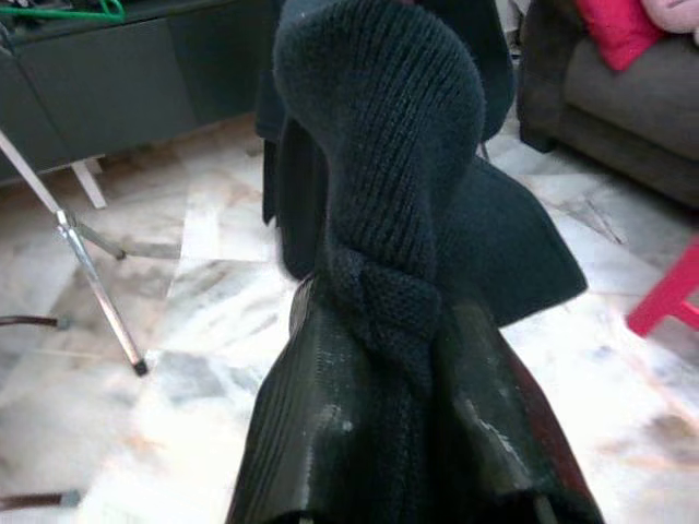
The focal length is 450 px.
Check which of the point at (26, 379) and the black knitted garment near (377, 195) is farther from the camera. Answer in a sentence. Answer: Between the point at (26, 379) and the black knitted garment near (377, 195), the object deeper in the scene is the point at (26, 379).
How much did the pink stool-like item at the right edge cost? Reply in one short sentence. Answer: I can't tell its price from the photo.
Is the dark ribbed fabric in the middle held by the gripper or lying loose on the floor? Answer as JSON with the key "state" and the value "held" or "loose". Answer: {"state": "held"}
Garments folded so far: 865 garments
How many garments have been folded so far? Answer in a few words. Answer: 865 garments
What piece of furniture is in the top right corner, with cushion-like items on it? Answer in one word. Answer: Sofa
